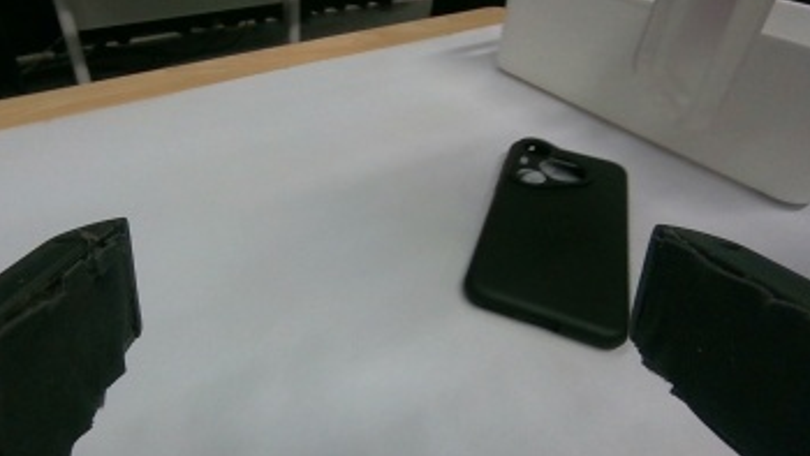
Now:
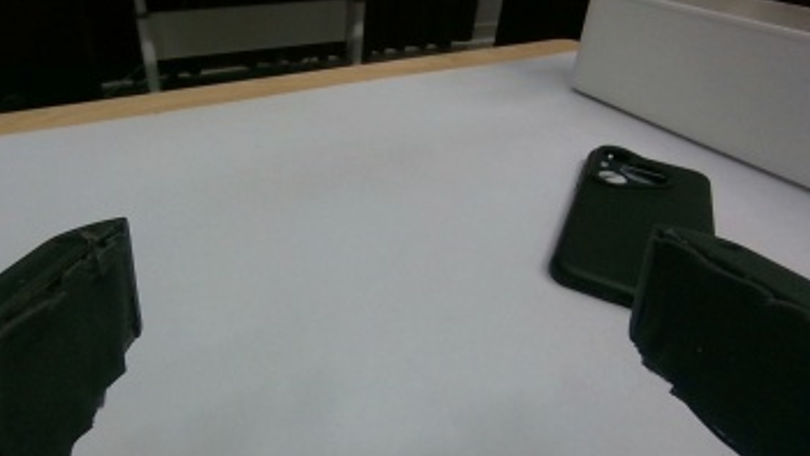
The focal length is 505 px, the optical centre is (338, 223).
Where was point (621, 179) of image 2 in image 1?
[539, 177]
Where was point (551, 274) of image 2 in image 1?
[465, 292]
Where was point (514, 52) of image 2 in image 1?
[445, 23]
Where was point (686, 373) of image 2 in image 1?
on the gripper
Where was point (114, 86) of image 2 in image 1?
[34, 59]
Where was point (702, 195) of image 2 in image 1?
[619, 192]
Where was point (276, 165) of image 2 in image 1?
[178, 179]
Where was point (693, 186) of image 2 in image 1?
[611, 181]
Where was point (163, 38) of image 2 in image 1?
[82, 6]
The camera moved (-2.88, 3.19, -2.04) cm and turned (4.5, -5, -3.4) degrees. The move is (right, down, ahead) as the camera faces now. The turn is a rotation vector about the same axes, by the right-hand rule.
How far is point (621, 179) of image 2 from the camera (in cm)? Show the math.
In image 1: (539, 177)
Lens distortion: small
Corrected for the turn = (539, 177) rotated by (-4.5, 5, 3.4) degrees = (593, 230)
Disparity in y = 230 - 179 = 51 px
Pixels from centre = 230 - 223 = 7 px
Depth = (focal length · move down - pixels from centre · move ahead) / disparity = (505 · 3.19 - 7 · (-2.04)) / 51 = (1610.95 - (-14.28)) / 51 = 1625.23 / 51 = 31.9 cm
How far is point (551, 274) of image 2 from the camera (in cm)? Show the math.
In image 1: (465, 292)
Lens distortion: small
Corrected for the turn = (465, 292) rotated by (-4.5, 5, 3.4) degrees = (510, 344)
Disparity in y = 344 - 274 = 70 px
Pixels from centre = 344 - 223 = 121 px
Depth = (focal length · move down - pixels from centre · move ahead) / disparity = (505 · 3.19 - 121 · (-2.04)) / 70 = (1610.95 - (-246.84)) / 70 = 1857.79 / 70 = 26.5 cm
